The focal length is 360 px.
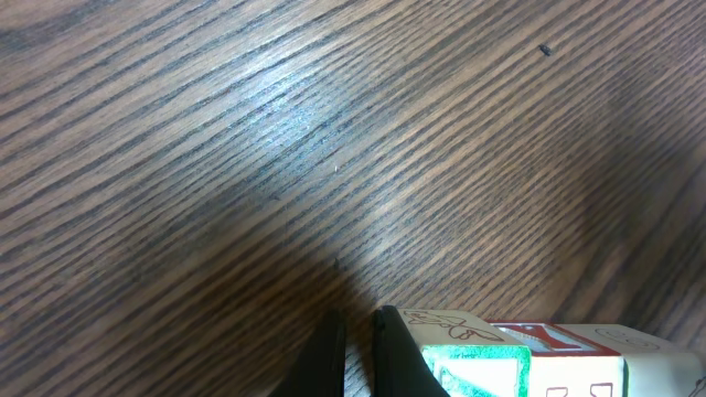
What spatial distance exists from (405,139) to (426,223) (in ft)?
0.089

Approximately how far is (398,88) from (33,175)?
10.2 centimetres

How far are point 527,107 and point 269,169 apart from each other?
88mm

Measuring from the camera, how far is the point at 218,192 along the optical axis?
3.92 inches

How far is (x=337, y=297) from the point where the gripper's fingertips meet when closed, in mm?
13

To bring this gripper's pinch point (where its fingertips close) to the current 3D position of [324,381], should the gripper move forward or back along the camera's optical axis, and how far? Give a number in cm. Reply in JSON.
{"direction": "back", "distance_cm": 3.5}

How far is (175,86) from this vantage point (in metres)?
0.098

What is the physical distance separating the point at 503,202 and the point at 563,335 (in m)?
0.044

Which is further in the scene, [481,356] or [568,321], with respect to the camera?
[568,321]

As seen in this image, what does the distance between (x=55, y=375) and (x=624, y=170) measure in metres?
0.187

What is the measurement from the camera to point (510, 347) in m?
0.083

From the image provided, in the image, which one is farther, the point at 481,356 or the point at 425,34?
the point at 425,34

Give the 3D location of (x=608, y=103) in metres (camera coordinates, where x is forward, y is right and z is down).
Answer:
(0.128, 0.092, -0.035)

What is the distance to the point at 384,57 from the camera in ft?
0.362

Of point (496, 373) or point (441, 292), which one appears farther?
point (441, 292)

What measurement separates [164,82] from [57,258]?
0.054 m

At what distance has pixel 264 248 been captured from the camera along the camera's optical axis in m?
0.102

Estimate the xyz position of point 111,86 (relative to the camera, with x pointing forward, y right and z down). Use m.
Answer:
(0.094, -0.064, -0.030)

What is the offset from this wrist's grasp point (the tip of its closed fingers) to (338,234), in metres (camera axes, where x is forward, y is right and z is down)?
(0.011, -0.004, -0.023)

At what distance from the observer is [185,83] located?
0.322ft

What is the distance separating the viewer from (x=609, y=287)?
0.127 m

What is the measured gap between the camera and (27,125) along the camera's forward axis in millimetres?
90

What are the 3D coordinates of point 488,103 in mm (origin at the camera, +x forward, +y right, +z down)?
(118, 44, -32)

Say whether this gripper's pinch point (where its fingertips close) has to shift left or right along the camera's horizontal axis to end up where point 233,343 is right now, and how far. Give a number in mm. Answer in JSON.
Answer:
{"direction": "left", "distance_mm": 33}

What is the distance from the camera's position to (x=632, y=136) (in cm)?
13.0
